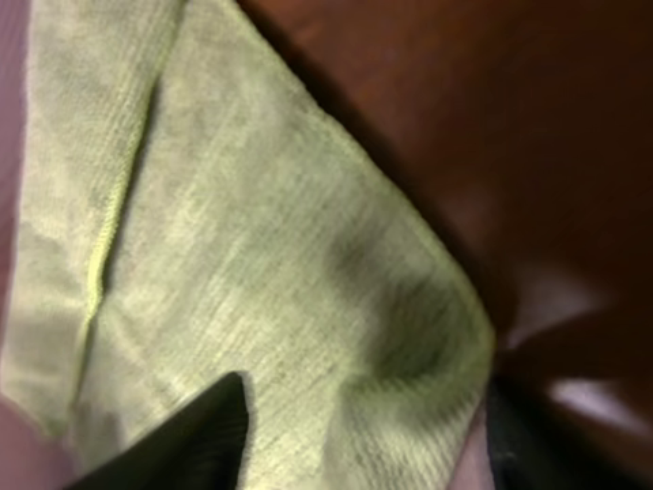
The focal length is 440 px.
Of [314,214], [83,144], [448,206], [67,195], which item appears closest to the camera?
[448,206]

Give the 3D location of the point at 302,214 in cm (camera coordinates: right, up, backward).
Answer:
(-0.6, 0.8, -11.8)

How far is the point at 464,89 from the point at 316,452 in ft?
0.369

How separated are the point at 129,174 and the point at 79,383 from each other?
0.165 metres

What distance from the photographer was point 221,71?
127mm

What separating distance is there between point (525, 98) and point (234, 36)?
80mm

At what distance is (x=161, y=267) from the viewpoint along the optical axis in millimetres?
176

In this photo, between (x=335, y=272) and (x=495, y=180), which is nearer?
(x=495, y=180)

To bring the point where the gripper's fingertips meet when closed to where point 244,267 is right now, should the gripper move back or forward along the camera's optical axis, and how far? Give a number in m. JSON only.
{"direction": "forward", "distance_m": 0.045}

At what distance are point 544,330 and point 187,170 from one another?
11.9cm

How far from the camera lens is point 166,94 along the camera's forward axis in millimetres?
147

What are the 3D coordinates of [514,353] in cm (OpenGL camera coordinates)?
(3.9, -2.2, -8.8)

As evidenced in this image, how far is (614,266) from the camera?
0.072 m

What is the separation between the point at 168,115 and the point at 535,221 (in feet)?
0.396

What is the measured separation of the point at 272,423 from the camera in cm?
14.8

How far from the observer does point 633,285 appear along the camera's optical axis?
2.79 inches

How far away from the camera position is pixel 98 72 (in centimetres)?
15.9

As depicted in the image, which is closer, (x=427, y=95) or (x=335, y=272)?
(x=427, y=95)

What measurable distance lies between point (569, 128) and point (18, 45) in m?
0.247

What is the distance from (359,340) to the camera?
11.5 cm

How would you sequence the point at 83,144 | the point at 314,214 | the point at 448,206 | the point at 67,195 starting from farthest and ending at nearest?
the point at 67,195 > the point at 83,144 > the point at 314,214 > the point at 448,206

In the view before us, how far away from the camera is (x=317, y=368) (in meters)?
0.128

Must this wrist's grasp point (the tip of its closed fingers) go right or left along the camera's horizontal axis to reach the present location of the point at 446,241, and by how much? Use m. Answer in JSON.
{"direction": "right", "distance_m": 0.018}

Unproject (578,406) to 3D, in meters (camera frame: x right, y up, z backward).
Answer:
(0.049, -0.032, -0.082)

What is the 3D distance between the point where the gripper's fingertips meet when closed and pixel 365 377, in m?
0.021

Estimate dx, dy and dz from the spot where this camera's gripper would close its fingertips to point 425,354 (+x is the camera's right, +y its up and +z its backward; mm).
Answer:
(14, 10, -3)

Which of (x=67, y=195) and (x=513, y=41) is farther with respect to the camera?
(x=67, y=195)
